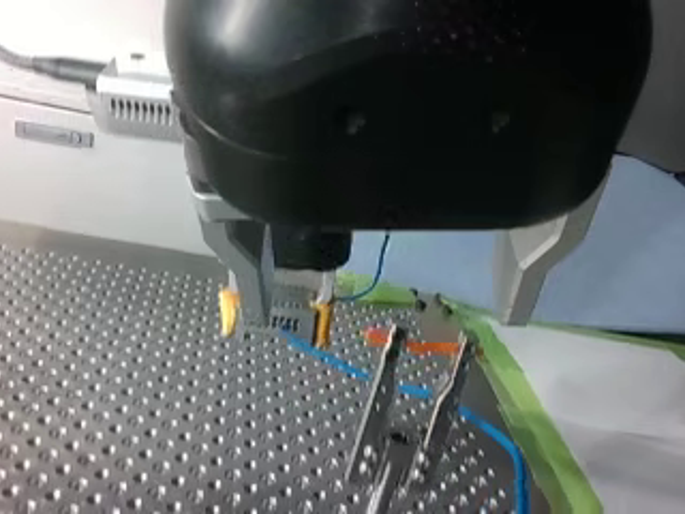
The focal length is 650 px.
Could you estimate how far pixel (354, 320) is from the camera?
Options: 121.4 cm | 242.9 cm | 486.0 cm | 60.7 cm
60.7 cm
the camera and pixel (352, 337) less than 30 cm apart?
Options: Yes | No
No
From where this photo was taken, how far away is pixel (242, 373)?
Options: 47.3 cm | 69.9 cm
47.3 cm
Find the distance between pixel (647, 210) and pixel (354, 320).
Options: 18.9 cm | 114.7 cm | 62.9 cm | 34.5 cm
62.9 cm
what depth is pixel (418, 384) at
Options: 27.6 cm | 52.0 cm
52.0 cm
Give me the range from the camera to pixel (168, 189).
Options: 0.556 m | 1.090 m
1.090 m
